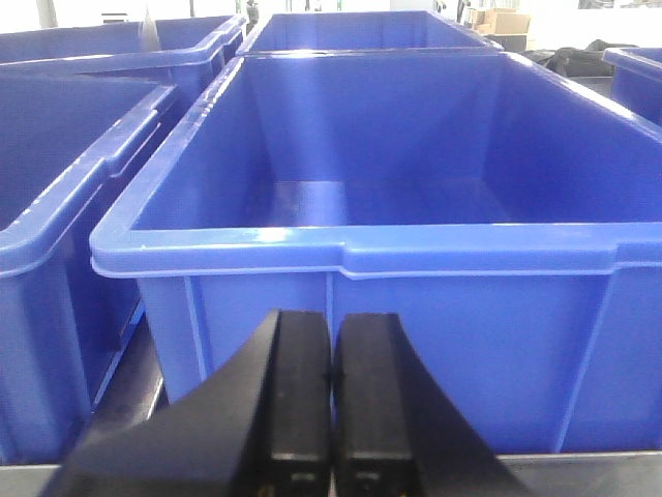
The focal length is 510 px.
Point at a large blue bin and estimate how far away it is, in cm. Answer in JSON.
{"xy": [408, 28], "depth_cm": 105.4}
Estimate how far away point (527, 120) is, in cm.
56.0
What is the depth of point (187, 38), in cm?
85.4
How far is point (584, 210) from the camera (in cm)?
43.7
